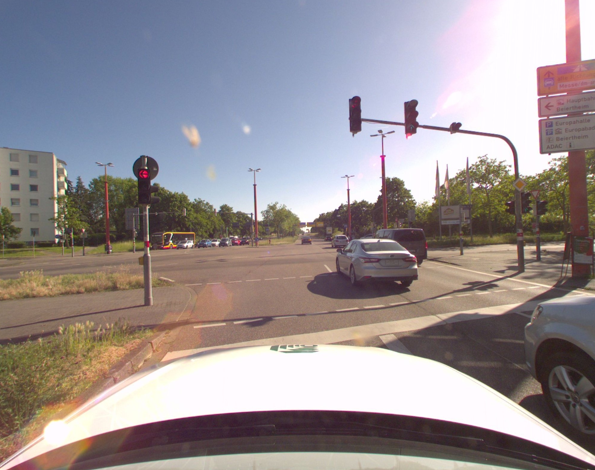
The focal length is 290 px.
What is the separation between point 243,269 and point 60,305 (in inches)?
298

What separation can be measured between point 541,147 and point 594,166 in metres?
20.7

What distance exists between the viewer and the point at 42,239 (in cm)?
5471

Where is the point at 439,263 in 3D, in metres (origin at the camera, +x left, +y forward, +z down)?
(-7.33, 15.20, 1.47)

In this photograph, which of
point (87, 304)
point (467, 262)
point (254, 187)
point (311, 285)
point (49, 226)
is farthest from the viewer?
point (49, 226)

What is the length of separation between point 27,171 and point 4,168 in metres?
3.28

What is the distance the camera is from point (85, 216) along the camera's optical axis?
257 ft

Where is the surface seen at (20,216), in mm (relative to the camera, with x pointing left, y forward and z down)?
(51978, 53104, -3401)

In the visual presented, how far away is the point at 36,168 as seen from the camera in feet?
179

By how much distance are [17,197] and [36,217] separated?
14.5 feet

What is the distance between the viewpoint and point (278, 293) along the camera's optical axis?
319 inches

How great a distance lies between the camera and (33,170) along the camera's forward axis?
178ft

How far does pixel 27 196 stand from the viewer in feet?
176

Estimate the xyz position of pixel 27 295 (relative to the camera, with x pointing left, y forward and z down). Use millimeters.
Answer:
(7905, 8307, 1764)

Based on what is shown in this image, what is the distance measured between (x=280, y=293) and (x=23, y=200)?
68.7 metres

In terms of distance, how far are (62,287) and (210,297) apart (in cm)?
513

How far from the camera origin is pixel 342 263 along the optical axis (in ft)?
35.7

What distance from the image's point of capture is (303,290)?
8.49 meters

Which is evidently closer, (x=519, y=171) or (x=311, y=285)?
(x=311, y=285)

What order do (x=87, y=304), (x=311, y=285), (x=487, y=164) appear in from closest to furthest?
(x=87, y=304), (x=311, y=285), (x=487, y=164)

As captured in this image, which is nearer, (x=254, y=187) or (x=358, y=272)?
(x=358, y=272)

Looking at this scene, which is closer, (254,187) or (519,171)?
(254,187)

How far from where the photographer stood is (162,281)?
9.82 meters
